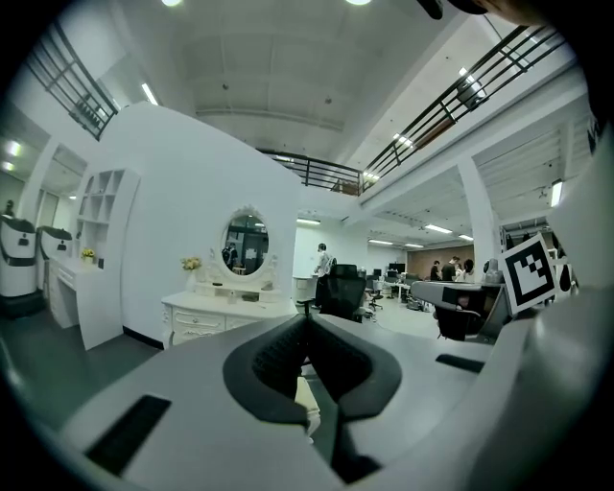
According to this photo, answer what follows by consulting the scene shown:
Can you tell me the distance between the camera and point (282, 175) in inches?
60.31

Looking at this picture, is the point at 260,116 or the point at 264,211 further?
the point at 260,116

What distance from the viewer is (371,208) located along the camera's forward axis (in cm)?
317.2

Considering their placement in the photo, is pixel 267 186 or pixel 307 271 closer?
pixel 267 186

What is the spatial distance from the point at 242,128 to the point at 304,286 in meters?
6.03

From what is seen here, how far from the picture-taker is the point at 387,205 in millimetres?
2846

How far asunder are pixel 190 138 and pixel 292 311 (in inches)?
90.19

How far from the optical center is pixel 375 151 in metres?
4.50

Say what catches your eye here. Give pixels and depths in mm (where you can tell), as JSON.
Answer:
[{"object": "dressing table", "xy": [217, 315], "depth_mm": 840}, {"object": "stool", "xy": [308, 401]}]

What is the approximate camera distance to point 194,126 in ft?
4.37

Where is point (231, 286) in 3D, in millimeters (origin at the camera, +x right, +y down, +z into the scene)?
(-664, 392, 1186)

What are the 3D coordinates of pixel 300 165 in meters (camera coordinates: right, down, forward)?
(-0.141, -2.016, 3.535)

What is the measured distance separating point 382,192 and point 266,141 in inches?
198.96

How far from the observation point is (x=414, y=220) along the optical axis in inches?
159.88

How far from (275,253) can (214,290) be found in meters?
0.65

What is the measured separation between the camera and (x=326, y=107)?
12.421 feet

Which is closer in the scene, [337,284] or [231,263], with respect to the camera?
[231,263]

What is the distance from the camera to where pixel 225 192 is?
4.417 feet
